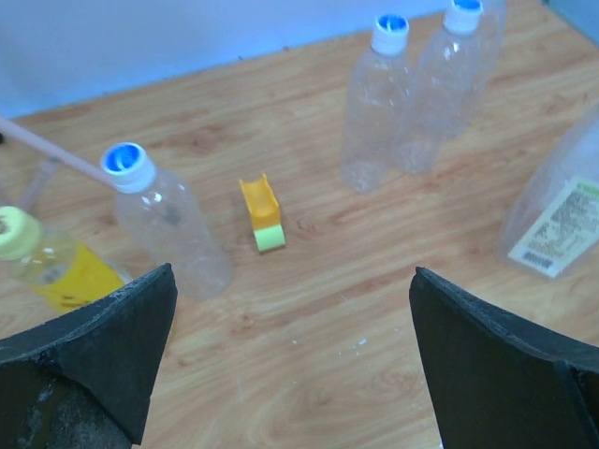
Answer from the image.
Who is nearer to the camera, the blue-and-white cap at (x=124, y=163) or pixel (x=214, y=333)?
the blue-and-white cap at (x=124, y=163)
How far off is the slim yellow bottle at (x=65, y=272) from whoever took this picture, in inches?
10.6 in
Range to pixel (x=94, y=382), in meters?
0.087 m
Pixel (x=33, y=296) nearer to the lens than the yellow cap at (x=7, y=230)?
no
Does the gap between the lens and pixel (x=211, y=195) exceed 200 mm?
yes
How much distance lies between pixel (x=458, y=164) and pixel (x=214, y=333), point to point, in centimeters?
37.9 cm
